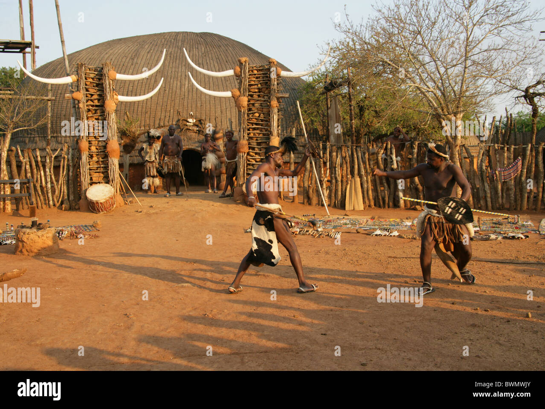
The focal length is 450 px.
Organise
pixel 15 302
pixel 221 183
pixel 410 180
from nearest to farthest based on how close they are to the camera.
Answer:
pixel 15 302 < pixel 410 180 < pixel 221 183

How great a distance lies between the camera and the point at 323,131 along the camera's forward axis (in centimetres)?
1826

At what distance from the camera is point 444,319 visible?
4.05 metres

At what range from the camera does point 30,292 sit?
504 cm

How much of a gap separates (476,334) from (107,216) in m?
8.58

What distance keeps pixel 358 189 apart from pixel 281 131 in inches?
329

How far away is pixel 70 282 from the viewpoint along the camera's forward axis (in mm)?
5512

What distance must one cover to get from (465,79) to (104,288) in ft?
33.2

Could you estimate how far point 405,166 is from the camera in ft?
37.6

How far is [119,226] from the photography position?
917 cm

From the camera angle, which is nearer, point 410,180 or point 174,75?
point 410,180

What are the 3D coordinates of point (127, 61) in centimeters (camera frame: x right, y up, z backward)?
(-621, 611, -1933)

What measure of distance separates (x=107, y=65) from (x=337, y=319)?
936 centimetres

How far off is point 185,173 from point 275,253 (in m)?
15.8

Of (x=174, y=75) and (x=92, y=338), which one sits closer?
(x=92, y=338)

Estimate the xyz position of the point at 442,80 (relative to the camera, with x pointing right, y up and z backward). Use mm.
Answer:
(4356, 3176, -11580)

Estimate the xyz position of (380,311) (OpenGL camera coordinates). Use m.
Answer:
(1.03, -1.02, -4.31)

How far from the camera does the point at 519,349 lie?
11.1 ft

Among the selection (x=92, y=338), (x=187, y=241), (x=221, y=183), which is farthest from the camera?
(x=221, y=183)

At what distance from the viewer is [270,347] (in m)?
3.54

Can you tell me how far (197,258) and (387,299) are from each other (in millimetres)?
3100

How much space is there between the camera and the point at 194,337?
12.5 ft

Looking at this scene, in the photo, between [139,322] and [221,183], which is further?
[221,183]
